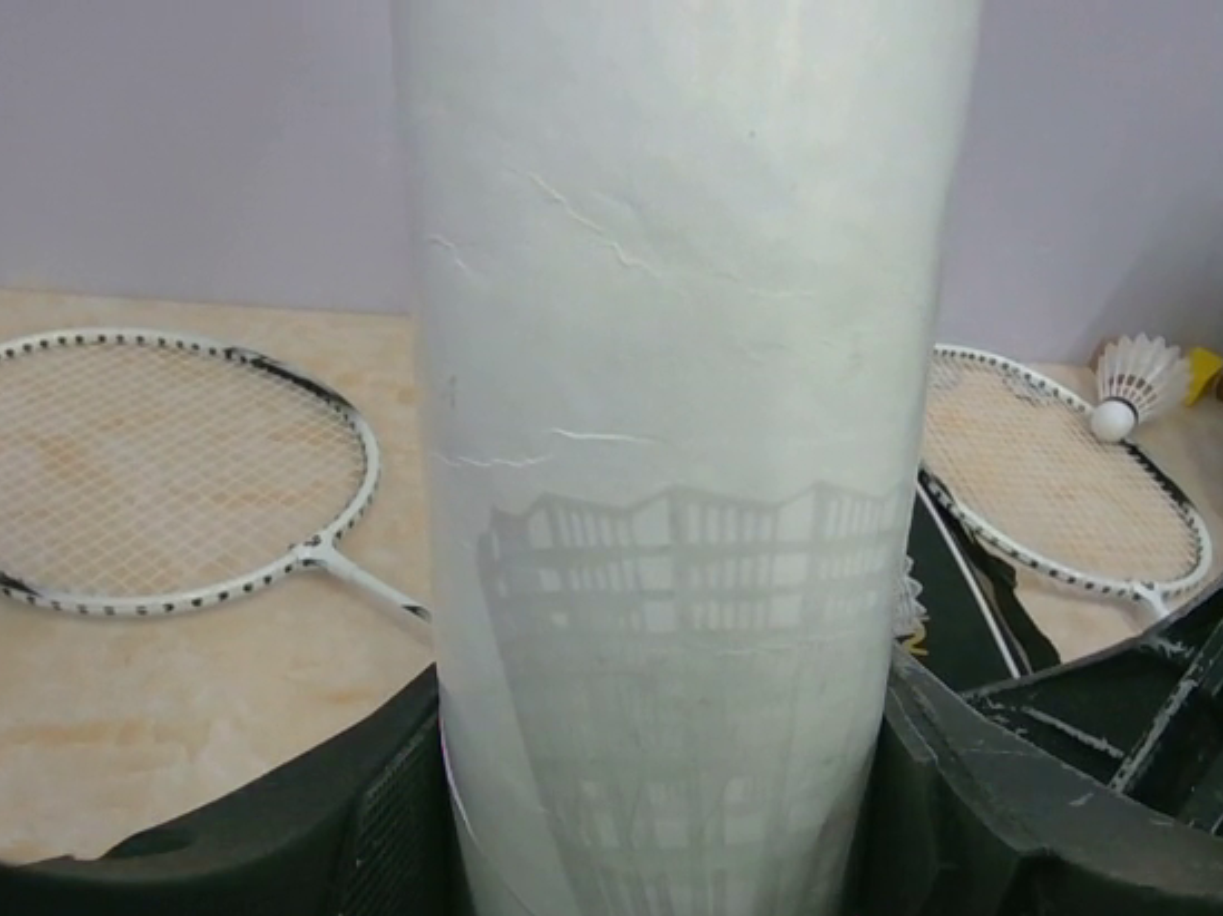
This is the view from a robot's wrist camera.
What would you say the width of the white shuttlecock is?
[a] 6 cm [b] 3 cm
a

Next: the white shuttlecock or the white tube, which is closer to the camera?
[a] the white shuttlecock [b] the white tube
b

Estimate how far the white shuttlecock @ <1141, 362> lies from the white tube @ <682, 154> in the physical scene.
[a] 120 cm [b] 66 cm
b

